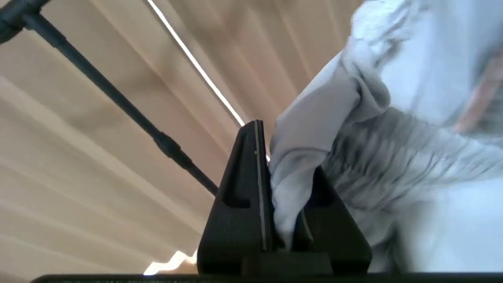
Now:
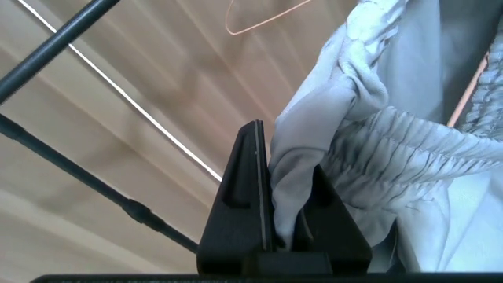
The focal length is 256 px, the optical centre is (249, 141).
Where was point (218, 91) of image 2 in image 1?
[262, 33]
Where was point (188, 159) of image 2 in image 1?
[218, 102]
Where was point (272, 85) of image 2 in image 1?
[321, 36]
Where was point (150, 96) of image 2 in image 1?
[191, 26]
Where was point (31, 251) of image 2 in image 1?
[60, 164]
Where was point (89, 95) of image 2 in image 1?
[128, 14]
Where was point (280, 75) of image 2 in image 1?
[333, 26]
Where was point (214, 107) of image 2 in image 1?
[255, 51]
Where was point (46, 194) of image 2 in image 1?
[76, 113]
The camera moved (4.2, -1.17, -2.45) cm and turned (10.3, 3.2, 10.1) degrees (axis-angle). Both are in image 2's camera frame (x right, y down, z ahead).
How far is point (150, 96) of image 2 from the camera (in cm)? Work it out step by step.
Match in image 1: (191, 26)
Lens distortion: small
Without the rotation = (191, 26) rotated by (-10.3, -3.2, -10.1) degrees = (165, 89)
Shift in x = 165 − 150 = 15 px
Pixels from centre = 165 − 249 = -84 px
Depth = (focal length × move right − pixels from centre × move ahead) / shift = (256 × 4.2 − (-84) × (-2.45)) / 15 = (1075.2 − 205.8) / 15 = 869.4 / 15 = 58.0 cm
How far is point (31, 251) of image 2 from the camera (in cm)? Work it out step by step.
Match in image 1: (60, 164)
Lens distortion: small
Without the rotation = (60, 164) rotated by (-10.3, -3.2, -10.1) degrees = (39, 252)
Shift in x = 39 − 31 = 8 px, too small to triangulate
Depth by eye ≈ 64.9 cm
